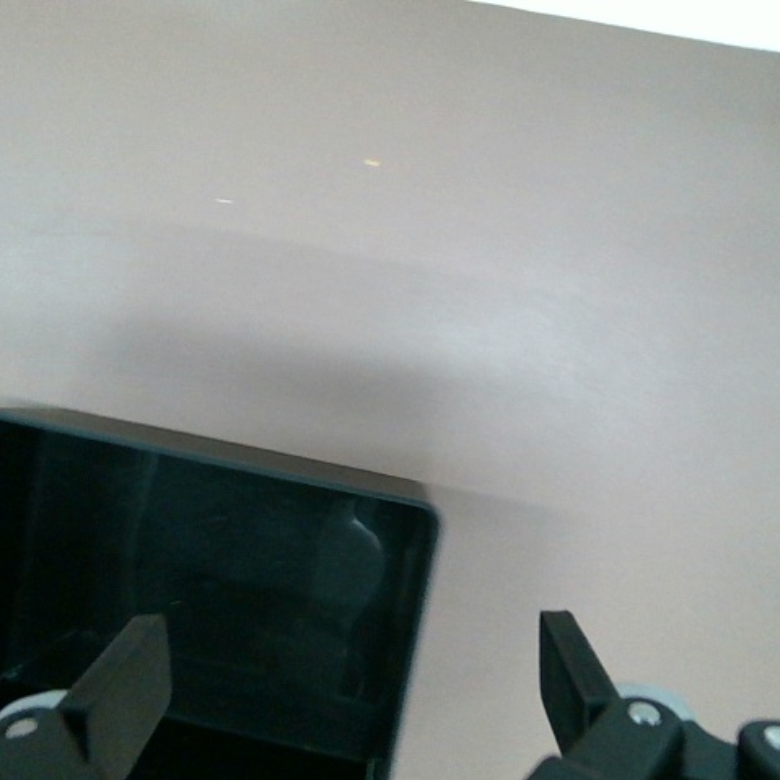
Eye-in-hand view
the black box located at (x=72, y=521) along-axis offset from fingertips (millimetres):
326
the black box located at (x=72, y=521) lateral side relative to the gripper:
left
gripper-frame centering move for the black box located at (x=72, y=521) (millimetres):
left: 242; down: 80
